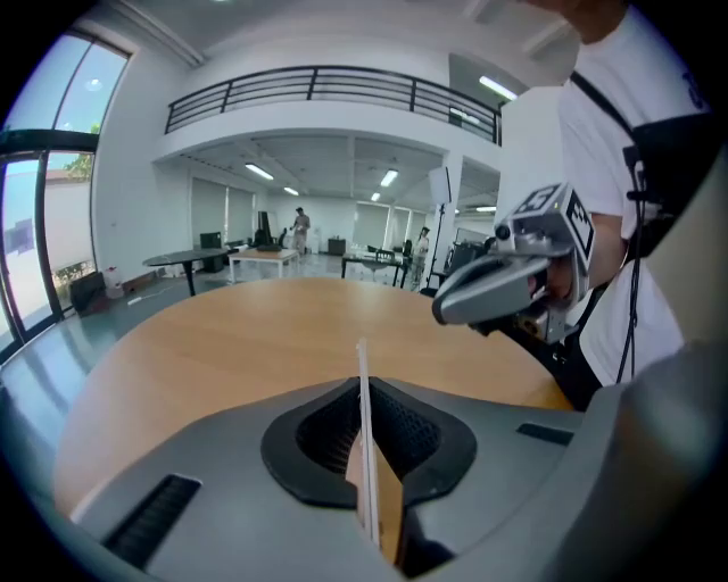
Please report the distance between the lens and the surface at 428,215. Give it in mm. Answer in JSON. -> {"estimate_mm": 4375}
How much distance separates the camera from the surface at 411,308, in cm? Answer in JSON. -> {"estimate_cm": 51.2}
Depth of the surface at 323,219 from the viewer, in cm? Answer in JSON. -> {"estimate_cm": 469.1}
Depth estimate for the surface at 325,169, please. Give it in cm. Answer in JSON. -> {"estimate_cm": 360.8}
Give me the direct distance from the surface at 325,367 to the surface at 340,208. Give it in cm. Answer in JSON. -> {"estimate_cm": 507.6}
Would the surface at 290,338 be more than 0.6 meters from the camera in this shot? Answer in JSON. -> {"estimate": false}
